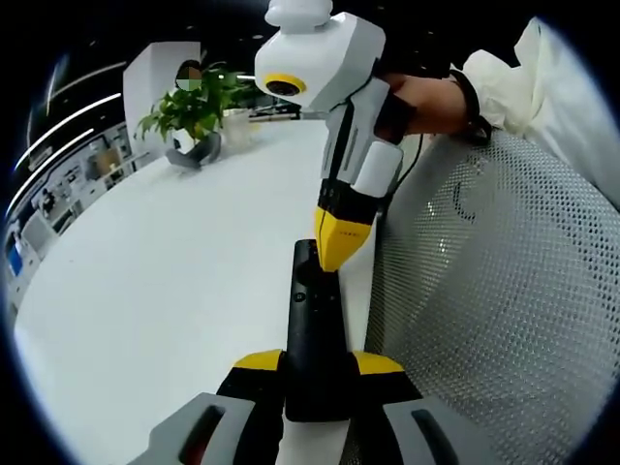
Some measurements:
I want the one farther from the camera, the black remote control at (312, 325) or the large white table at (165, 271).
The large white table is farther.
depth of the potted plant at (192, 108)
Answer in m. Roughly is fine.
0.39 m.
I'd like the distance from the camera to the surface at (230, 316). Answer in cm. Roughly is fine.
It's roughly 15 cm from the lens.
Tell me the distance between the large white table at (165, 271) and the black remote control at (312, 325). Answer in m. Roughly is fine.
I get 0.18 m.
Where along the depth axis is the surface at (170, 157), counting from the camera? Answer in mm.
Looks like 379 mm.
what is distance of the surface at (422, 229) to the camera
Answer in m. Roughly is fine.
Somewhere near 0.16 m.
